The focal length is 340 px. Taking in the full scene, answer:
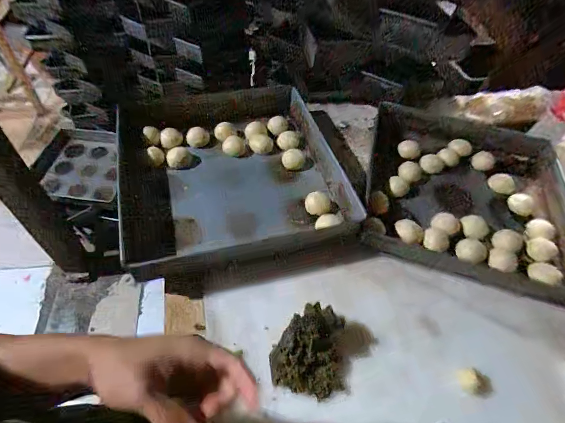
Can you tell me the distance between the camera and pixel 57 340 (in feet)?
0.96

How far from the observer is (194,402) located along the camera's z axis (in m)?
0.27

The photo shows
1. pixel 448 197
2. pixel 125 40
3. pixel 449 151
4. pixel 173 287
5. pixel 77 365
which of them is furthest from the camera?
pixel 449 151

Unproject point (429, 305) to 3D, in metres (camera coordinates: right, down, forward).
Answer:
(0.255, 0.163, 0.607)

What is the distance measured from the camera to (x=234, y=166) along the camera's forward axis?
740 mm

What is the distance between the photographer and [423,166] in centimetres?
80.0

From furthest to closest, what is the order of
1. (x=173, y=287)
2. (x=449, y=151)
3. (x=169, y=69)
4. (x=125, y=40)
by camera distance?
(x=449, y=151)
(x=173, y=287)
(x=169, y=69)
(x=125, y=40)

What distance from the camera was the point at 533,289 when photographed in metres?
0.62

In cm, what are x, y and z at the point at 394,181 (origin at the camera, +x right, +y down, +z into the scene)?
(24.9, -6.7, 77.1)

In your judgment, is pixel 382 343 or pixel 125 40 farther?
pixel 382 343

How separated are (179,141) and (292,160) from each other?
275 millimetres

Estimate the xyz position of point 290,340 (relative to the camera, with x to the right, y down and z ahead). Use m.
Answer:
(0.010, 0.187, 0.487)

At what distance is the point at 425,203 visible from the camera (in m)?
0.74

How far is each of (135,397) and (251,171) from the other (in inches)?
21.31

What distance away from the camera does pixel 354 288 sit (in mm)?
613

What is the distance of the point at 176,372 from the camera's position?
27.2 centimetres

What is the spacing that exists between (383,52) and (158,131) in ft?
1.88

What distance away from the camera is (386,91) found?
3.160 ft

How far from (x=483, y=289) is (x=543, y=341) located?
0.364 feet

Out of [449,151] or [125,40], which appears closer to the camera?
[125,40]

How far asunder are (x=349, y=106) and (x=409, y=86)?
18.9 cm

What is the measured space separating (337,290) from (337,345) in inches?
4.70

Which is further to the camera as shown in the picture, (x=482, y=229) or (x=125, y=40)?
(x=482, y=229)
